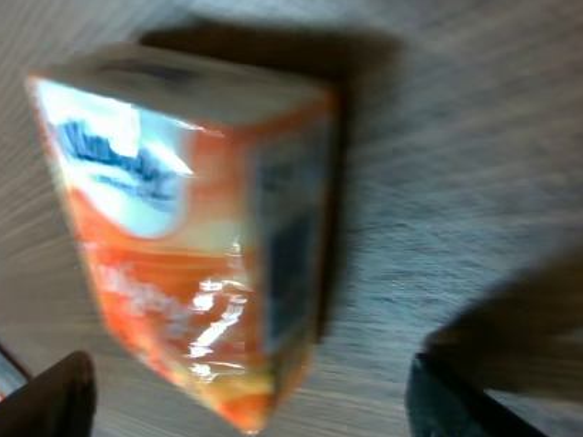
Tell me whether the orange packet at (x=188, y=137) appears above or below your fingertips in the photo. above
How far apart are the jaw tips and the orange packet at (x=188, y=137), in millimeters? 54 mm
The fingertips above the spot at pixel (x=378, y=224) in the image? no
